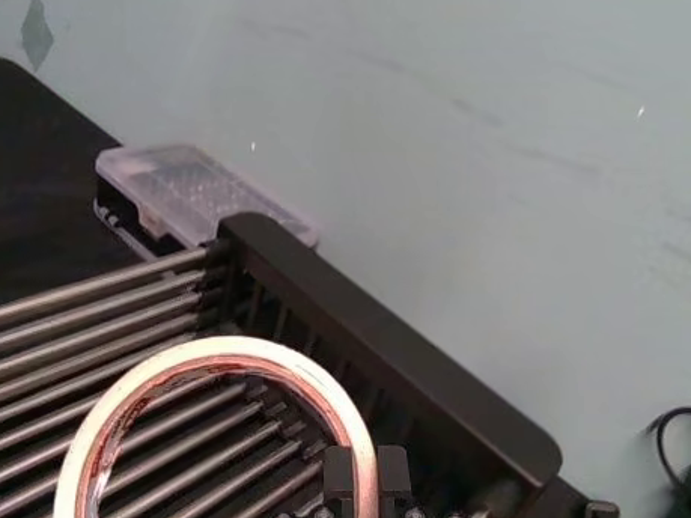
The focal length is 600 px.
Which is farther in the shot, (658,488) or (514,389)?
(514,389)

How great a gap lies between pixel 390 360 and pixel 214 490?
0.105 m

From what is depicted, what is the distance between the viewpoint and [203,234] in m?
0.401

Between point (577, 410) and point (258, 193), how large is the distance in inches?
10.92

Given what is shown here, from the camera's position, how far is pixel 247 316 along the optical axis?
35.1cm

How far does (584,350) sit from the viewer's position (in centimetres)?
32.6

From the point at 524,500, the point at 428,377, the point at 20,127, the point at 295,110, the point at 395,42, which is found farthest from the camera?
the point at 20,127

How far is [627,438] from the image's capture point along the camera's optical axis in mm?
323

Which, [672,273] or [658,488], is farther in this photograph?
[658,488]

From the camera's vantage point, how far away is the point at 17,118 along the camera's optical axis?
0.579m

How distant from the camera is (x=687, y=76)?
263 millimetres

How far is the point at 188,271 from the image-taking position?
335 mm

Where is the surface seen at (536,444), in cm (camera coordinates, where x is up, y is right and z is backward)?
(-8.0, 8.2, -25.0)

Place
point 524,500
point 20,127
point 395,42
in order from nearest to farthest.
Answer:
point 524,500 < point 395,42 < point 20,127

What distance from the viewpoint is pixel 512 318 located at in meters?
0.351

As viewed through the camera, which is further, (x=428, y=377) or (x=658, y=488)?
(x=658, y=488)

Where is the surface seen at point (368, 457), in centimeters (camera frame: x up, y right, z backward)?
(-5.8, 0.7, -17.3)

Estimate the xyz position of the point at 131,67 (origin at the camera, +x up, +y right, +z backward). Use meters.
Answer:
(0.177, -0.197, -0.550)

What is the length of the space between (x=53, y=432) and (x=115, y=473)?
0.042m

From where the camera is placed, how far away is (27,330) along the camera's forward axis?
0.890ft

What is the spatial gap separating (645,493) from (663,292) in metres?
0.119

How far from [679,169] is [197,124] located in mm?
372
